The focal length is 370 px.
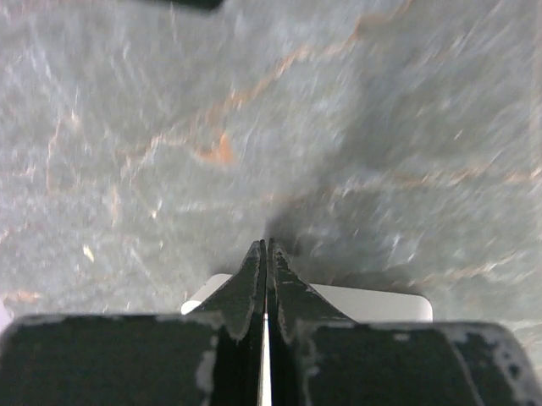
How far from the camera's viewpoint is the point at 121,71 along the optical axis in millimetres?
151

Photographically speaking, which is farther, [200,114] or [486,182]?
[200,114]

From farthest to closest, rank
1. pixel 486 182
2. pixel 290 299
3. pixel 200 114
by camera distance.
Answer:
pixel 200 114 → pixel 486 182 → pixel 290 299

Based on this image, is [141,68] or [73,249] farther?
[73,249]

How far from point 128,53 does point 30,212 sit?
5.63 inches

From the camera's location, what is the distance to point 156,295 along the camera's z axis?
20.8cm

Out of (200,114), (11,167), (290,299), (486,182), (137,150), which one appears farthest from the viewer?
(11,167)

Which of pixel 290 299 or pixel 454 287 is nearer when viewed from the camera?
pixel 290 299

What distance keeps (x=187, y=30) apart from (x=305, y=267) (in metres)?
0.101

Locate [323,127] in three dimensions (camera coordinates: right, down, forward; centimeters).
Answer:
(1.8, -2.5, 12.3)

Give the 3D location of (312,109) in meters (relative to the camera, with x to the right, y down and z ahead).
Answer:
(0.014, -0.031, 0.122)

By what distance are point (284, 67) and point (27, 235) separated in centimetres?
21.9

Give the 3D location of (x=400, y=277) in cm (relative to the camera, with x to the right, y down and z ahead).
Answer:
(4.8, 2.7, 13.4)

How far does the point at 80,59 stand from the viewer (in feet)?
0.519

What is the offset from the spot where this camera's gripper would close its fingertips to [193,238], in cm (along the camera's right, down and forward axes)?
(-3.5, -0.2, 2.5)

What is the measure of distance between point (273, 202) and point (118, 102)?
81 mm

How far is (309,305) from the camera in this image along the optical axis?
0.271 ft

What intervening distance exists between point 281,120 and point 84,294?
0.196 m

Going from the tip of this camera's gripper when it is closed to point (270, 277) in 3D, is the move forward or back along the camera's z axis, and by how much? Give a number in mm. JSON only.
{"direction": "back", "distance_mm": 46}

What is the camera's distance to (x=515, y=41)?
3.60 inches

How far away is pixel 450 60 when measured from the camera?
99 millimetres

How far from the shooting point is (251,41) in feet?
0.398

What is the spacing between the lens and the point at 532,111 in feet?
0.315

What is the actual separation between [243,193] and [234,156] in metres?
0.016

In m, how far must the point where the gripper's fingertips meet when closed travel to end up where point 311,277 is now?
0.022

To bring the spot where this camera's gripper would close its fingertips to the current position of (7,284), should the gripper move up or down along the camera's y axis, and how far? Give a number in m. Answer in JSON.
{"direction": "down", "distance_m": 0.047}

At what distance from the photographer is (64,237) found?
22.5 centimetres
